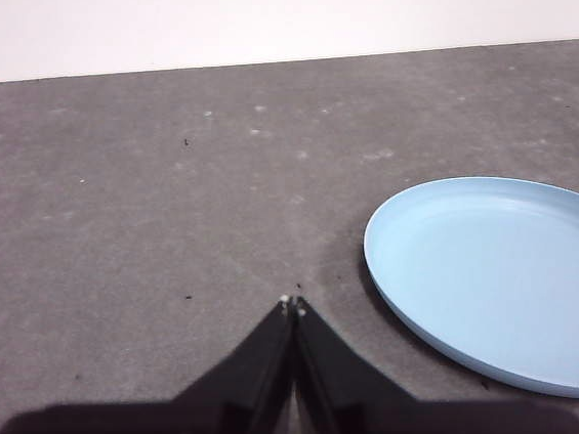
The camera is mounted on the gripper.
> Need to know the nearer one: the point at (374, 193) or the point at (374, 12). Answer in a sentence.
Between the point at (374, 193) and the point at (374, 12), the one that comes first in depth is the point at (374, 193).
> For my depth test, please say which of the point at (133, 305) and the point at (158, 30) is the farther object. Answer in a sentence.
Looking at the point at (133, 305) and the point at (158, 30), the one further back is the point at (158, 30).
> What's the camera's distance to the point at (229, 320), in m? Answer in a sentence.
The distance from the camera to the point at (229, 320) comes out to 0.288 meters.
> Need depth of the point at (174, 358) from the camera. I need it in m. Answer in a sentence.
From the lens, the point at (174, 358) is about 0.264 meters away.
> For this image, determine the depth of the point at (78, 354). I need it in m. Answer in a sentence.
In camera coordinates, the point at (78, 354) has a depth of 0.268 meters.
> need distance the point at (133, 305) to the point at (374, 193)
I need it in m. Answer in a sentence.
A straight line from the point at (133, 305) to the point at (374, 193) would be 0.223 meters long.
